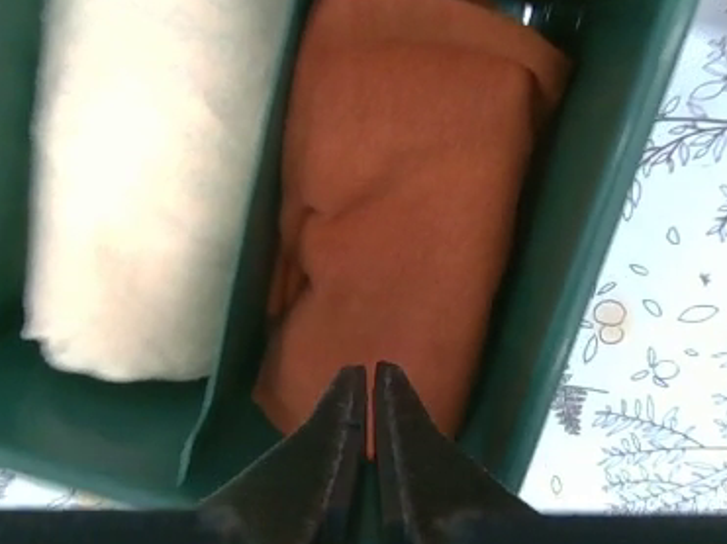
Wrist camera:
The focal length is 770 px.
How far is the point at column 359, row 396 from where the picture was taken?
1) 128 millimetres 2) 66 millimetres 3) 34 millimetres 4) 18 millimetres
1
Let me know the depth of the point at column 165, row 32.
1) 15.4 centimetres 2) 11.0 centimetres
1
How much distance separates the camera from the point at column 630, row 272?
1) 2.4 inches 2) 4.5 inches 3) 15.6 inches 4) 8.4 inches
4
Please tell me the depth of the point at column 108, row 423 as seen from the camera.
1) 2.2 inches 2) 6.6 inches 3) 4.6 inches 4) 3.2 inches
2
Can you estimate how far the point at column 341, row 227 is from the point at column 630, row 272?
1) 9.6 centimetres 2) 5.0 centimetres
1
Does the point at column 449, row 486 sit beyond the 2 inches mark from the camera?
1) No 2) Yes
2
